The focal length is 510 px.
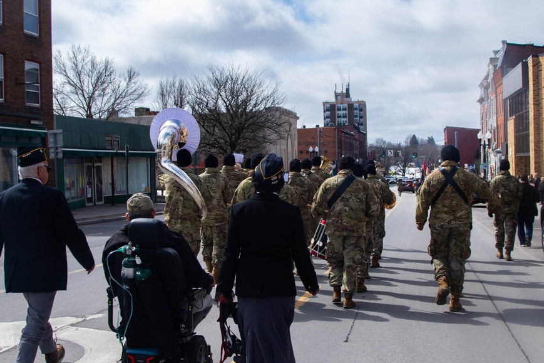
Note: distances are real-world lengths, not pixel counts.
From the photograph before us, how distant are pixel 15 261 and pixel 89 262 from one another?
22.8 inches

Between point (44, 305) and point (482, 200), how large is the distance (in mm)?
5582

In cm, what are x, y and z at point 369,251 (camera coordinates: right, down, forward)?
(161, 115, 858)

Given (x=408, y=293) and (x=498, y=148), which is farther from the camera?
(x=498, y=148)

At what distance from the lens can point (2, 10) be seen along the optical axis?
21667 millimetres

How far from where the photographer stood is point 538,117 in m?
30.3

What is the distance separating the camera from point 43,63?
2402 centimetres

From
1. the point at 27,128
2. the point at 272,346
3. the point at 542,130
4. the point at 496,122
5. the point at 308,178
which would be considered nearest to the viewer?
the point at 272,346

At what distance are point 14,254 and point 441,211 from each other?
5.11 m

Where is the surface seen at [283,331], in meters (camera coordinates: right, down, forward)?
(0.08, 1.04, 3.58)

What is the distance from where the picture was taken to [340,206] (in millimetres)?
6901

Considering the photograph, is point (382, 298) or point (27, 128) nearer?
point (382, 298)

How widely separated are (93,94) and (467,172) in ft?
141

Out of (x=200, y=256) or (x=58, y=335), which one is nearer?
(x=58, y=335)

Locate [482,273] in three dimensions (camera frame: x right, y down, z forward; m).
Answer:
(3.79, 1.66, 9.35)

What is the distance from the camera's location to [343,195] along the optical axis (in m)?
6.93

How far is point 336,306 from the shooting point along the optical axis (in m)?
6.97

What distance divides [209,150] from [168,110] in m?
34.0

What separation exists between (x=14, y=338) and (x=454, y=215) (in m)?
5.50

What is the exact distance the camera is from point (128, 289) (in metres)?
3.86

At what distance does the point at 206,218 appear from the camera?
776 centimetres

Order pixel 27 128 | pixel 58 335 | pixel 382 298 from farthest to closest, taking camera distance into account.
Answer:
pixel 27 128 → pixel 382 298 → pixel 58 335

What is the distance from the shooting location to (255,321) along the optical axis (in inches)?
139
